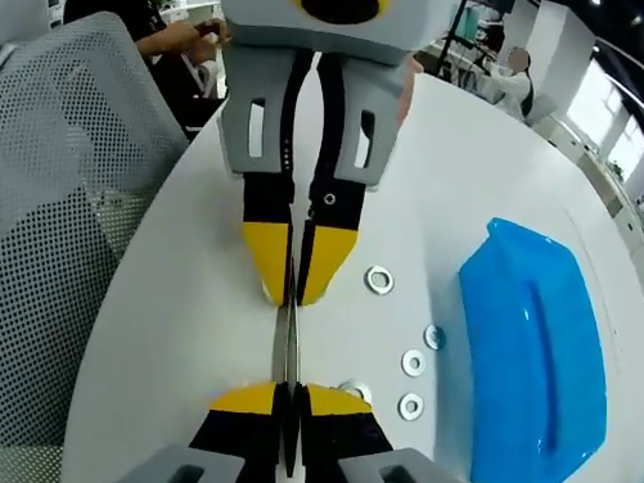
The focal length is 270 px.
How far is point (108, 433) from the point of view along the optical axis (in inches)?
3.04

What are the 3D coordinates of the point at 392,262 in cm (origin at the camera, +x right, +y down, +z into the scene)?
(4.8, 1.4, 18.0)

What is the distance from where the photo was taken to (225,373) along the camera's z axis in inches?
4.58

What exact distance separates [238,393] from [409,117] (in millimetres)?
385

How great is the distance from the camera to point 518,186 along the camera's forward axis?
1.041 ft

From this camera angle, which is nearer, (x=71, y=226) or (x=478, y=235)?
(x=71, y=226)

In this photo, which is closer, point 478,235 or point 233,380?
point 233,380

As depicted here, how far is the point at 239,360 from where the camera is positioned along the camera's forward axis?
0.400 ft

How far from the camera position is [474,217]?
23.6cm

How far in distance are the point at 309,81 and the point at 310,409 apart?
41.6cm

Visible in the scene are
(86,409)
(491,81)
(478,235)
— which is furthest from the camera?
(491,81)

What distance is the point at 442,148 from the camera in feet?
1.018

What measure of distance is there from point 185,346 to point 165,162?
17.0cm

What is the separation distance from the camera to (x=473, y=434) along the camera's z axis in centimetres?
11.4

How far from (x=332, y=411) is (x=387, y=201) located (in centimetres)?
17.3

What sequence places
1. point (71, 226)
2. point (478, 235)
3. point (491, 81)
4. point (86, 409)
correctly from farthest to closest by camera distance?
1. point (491, 81)
2. point (478, 235)
3. point (71, 226)
4. point (86, 409)

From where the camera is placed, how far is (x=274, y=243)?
0.122 metres

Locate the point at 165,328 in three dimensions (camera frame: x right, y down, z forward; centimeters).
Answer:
(-8.3, 4.5, 12.2)

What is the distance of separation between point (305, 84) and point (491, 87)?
229.3 centimetres

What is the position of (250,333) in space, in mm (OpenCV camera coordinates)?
(-37, 48, 132)

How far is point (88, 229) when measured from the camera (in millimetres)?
146

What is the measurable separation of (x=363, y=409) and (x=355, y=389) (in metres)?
0.047
